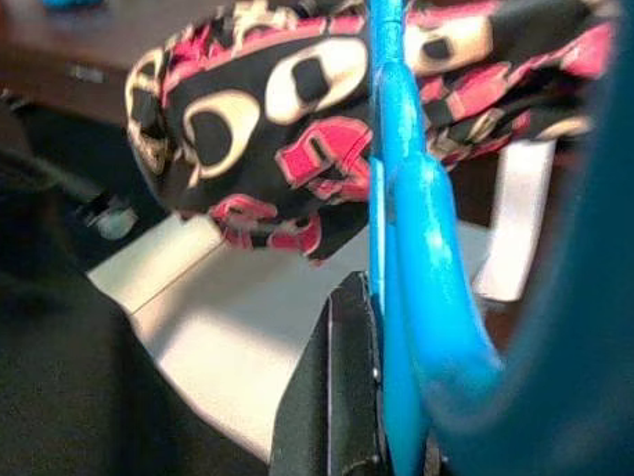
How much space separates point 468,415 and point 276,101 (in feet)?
1.083

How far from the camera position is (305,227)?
1.397 ft

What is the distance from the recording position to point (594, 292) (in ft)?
0.144

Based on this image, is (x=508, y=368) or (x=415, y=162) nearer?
(x=508, y=368)

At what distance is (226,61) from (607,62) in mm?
366

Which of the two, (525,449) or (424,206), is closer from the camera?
(525,449)

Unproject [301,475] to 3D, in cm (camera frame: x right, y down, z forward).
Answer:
(-0.2, 2.8, 6.7)

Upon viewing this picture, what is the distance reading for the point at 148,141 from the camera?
1.381ft

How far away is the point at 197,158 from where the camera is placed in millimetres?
399

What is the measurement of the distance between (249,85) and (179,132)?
0.220 ft

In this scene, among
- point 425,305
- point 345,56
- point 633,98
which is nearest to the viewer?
point 633,98

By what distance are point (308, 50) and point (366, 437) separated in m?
0.329

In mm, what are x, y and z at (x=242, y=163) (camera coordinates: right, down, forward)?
(-53, -52, 383)

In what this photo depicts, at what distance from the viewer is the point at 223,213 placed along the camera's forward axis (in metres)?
0.411

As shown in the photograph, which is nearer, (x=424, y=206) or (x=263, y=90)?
(x=424, y=206)

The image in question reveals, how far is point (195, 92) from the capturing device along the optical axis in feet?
1.269

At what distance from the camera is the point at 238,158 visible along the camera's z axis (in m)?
0.381

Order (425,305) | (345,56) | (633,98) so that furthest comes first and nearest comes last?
(345,56), (425,305), (633,98)

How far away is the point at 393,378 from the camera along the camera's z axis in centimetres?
7.3

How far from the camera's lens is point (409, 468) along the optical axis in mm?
67

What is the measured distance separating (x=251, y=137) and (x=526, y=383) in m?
0.342

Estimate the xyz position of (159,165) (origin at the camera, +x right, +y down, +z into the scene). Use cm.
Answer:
(-12.2, -5.7, 42.5)

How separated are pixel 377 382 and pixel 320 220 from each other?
350 mm
